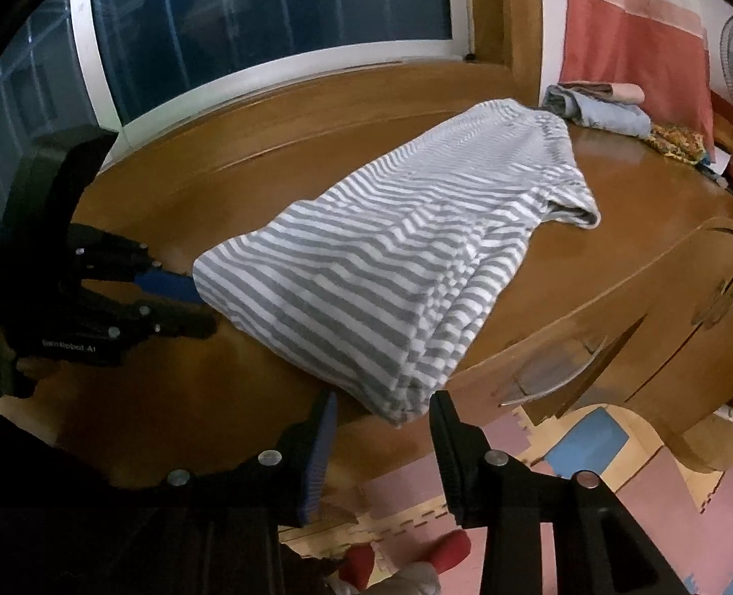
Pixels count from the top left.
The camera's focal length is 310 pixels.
Verify: the spot at pixel column 313, row 356 has smaller depth from the camera than the spot at pixel column 522, row 82. yes
How far into the scene is the grey-and-white striped garment at pixel column 387, row 262, counting from the camera? Approximately 18.0 centimeters.
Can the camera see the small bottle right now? no
